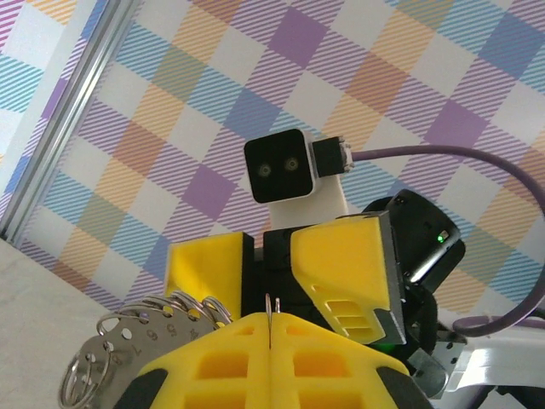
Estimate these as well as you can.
depth at the point at (537, 132) - 62 centimetres
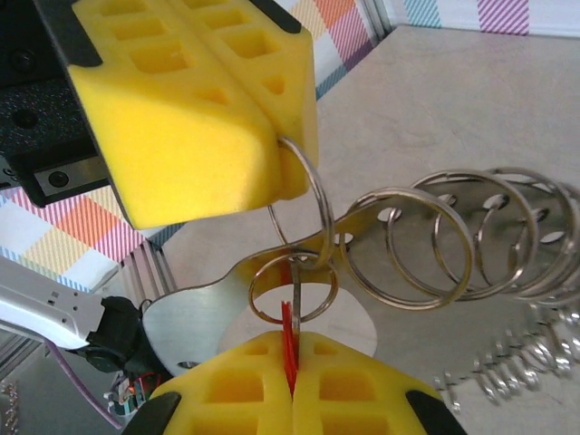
depth at the point at (194, 385) - 7 centimetres
